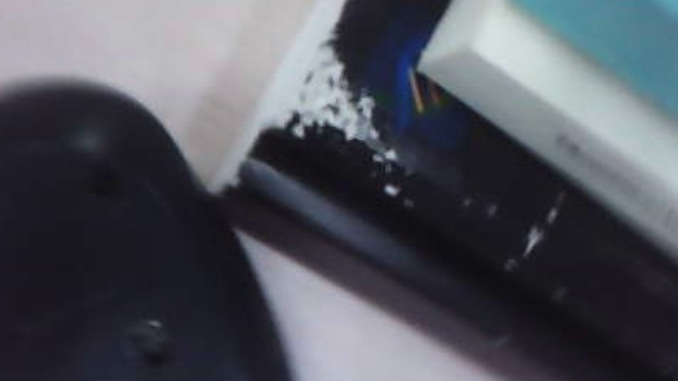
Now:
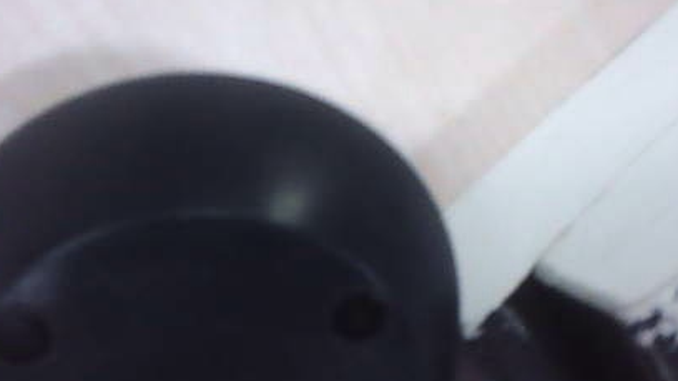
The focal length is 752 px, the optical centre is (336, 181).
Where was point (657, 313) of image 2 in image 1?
[295, 113]
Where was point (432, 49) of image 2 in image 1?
[184, 28]
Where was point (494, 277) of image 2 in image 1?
[244, 145]
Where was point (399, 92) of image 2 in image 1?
[173, 64]
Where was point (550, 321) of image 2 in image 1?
[277, 154]
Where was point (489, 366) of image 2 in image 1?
[259, 200]
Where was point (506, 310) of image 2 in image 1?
[250, 160]
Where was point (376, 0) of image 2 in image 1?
[129, 15]
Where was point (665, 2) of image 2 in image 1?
out of view
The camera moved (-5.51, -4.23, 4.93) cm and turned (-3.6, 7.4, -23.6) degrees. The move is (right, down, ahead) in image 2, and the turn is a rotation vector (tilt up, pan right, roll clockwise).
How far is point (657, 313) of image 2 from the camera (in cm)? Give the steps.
In image 1: (295, 113)
Lens distortion: small
With the camera's turn undone = (295, 113) rotated by (3.6, -7.4, 23.6) degrees = (240, 34)
Disparity in x = 240 - 657 = -417 px
Pixels from centre = 240 - 336 = -96 px
Depth = (focal length * move right - pixels from centre * move ahead) / disparity = (752 * (-5.51) - (-96) * 4.93) / (-417) = (-4143.52 - (-473.28)) / (-417) = -3670.24 / (-417) = 8.8 cm
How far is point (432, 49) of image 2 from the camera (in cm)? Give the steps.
In image 1: (184, 28)
Lens distortion: small
With the camera's turn undone = (184, 28) rotated by (3.6, -7.4, 23.6) degrees = (168, -97)
Disparity in x = 168 - 432 = -264 px
Pixels from centre = 168 - 336 = -168 px
Depth = (focal length * move right - pixels from centre * move ahead) / disparity = (752 * (-5.51) - (-168) * 4.93) / (-264) = (-4143.52 - (-828.24)) / (-264) = -3315.28 / (-264) = 12.6 cm
